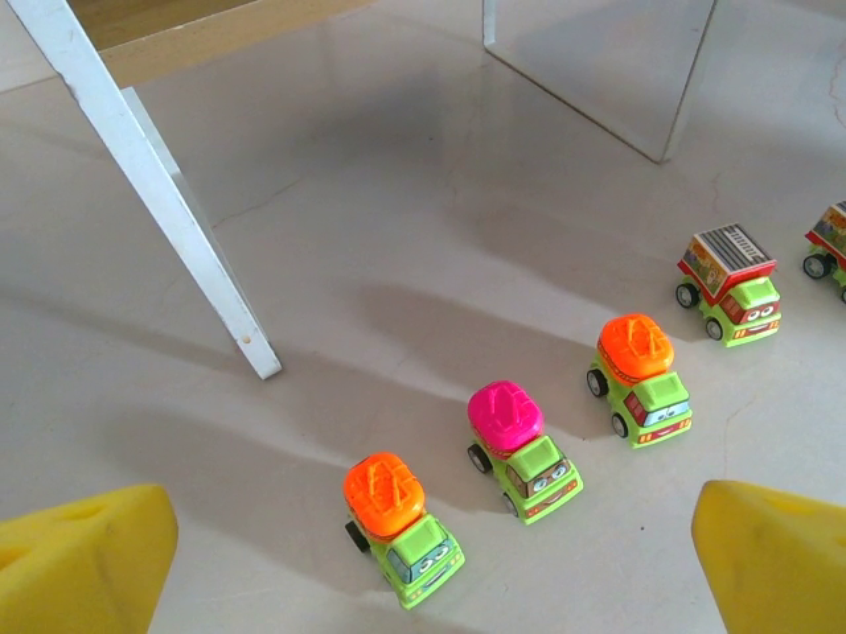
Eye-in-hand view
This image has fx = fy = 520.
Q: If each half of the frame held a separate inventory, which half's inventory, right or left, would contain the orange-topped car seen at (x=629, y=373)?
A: Right
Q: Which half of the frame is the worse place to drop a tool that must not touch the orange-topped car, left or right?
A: Right
